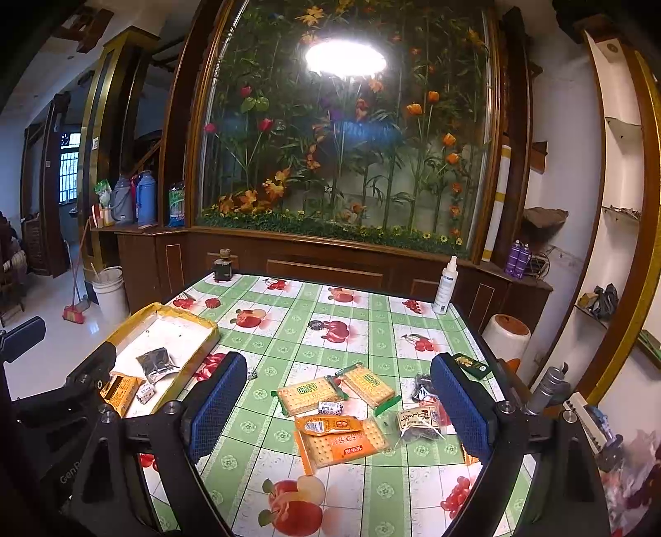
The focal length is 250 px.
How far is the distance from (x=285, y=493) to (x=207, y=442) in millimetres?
253

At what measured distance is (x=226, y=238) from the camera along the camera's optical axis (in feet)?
4.642

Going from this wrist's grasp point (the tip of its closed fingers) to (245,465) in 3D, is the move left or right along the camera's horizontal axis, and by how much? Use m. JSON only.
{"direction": "left", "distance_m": 0.119}

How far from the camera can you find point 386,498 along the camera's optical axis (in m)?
0.229

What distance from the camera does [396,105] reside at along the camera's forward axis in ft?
3.750

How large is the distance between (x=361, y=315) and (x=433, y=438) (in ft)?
1.254

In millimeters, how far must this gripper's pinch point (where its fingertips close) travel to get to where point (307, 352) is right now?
385

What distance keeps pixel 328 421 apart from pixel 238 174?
1470mm

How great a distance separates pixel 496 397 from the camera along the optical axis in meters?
0.396

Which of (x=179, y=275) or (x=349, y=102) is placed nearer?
(x=349, y=102)

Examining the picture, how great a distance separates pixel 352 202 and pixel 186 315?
1150 millimetres

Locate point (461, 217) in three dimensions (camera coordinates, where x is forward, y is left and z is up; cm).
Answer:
(139.4, -76.0, 41.5)

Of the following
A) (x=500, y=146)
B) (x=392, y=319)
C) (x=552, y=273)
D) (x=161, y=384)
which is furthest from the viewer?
(x=552, y=273)

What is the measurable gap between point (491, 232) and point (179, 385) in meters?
1.765

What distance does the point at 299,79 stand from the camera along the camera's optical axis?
1.099 meters

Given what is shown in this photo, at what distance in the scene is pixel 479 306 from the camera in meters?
1.422

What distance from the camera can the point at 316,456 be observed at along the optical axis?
0.269 metres

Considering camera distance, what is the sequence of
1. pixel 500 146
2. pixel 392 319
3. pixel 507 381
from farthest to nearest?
pixel 500 146 → pixel 392 319 → pixel 507 381

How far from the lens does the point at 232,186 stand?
4.542 ft

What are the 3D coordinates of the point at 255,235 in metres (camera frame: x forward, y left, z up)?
(1.390, 0.467, 0.283)

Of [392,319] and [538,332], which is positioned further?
[538,332]

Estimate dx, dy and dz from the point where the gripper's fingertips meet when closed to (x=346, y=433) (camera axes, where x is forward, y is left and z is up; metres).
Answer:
(0.177, -0.012, -0.168)

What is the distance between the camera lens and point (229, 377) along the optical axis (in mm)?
92

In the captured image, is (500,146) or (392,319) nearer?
(392,319)

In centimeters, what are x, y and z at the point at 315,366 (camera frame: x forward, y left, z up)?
(45.8, 4.1, -15.3)

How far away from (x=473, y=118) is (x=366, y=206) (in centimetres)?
90.7

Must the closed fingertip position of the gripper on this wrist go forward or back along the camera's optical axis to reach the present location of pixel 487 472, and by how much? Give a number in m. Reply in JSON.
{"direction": "back", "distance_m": 0.085}
